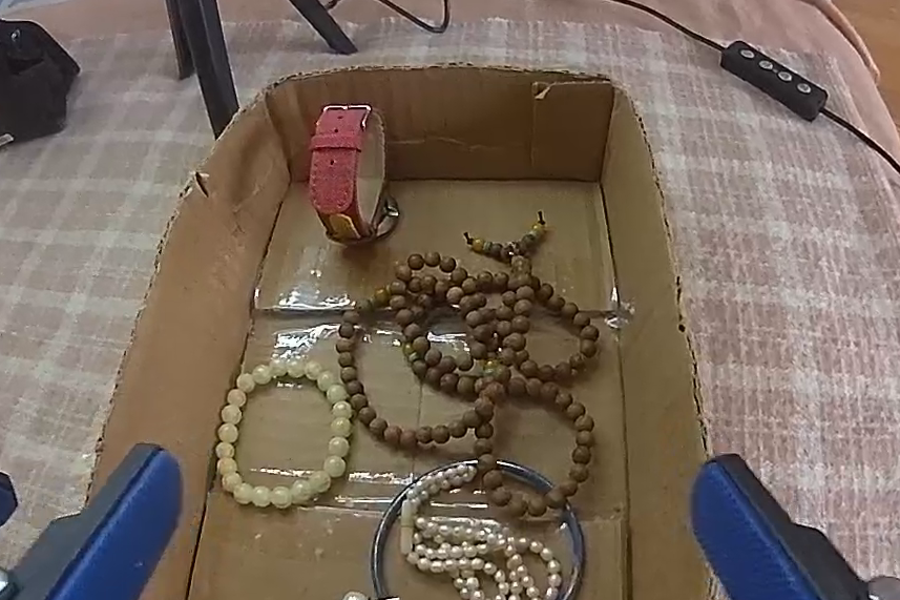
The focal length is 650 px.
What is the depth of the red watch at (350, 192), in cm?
27.1
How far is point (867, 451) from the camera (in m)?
0.207
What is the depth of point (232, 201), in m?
0.268
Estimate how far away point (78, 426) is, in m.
0.252
